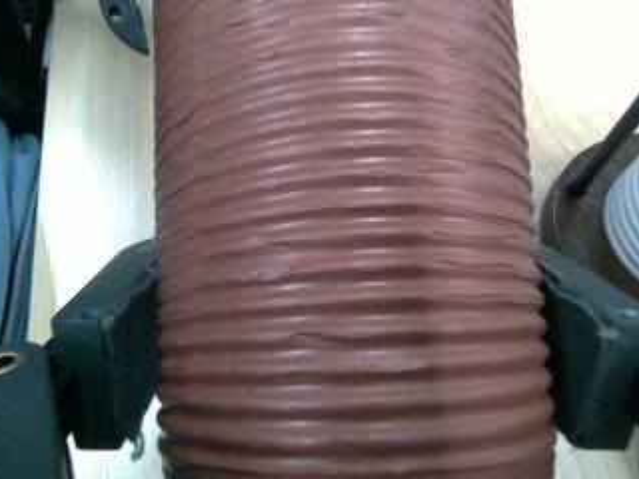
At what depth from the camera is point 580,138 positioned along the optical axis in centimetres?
22.5

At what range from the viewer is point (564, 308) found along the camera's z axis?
0.246 feet

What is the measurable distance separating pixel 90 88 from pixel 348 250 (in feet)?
0.86

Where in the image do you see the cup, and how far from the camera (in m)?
(344, 230), 0.058 m

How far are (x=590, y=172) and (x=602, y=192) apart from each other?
2.0cm

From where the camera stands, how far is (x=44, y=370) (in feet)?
0.19

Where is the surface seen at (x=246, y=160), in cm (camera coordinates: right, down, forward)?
(-1.0, -1.1, 6.1)

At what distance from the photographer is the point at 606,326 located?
68 mm

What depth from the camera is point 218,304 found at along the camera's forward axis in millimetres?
62

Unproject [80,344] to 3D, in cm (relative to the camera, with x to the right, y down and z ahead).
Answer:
(-3.6, 1.6, 6.3)

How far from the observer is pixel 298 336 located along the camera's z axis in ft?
0.19

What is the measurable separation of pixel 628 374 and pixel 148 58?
0.28m

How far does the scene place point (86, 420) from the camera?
6.8cm

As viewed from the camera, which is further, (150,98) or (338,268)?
(150,98)

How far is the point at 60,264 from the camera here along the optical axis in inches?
8.03

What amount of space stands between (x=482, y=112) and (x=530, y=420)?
4.5 cm

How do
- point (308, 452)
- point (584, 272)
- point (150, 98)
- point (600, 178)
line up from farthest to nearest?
point (150, 98)
point (600, 178)
point (584, 272)
point (308, 452)
